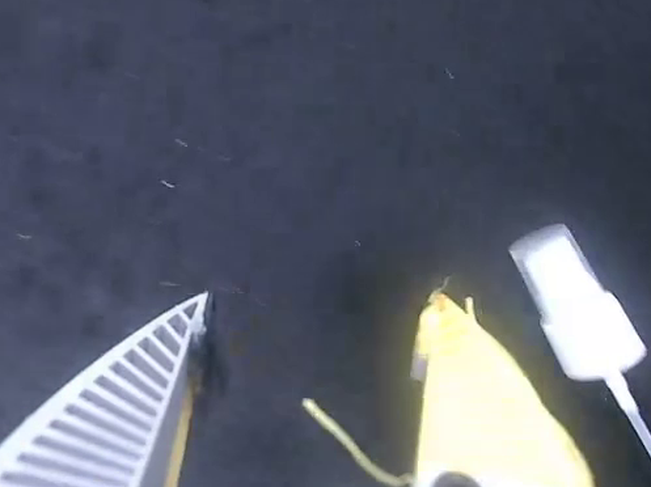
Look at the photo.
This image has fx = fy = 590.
Compute the depth of pixel column 111, row 373 in camera coordinates. (Unit: centimetres)
~10.1 centimetres.
Tell me how far into the scene pixel column 5, row 197 sits, measured from the camera. (Unit: centimetres)
~18.7 centimetres.
which one is more distant pixel column 614, row 144 or pixel column 135, row 354
Pixel column 614, row 144.
Say the depth of pixel column 414, row 83. (Unit: centimetres)
~19.2 centimetres.
What is the true 3D distance from pixel column 135, row 354 to pixel column 614, row 144 (centimetres)?
~16.3 centimetres.
Looking at this photo, what's the depth of pixel column 384, row 80 (centimetres)?
~19.1 centimetres.
I need the actual distance from pixel column 384, row 80 to pixel column 414, row 83, not the on-screen one. (Unit: centimetres)
~1.0 centimetres.
How far away from the viewer does pixel column 111, row 138 sit (centimetres)?
~18.8 centimetres.
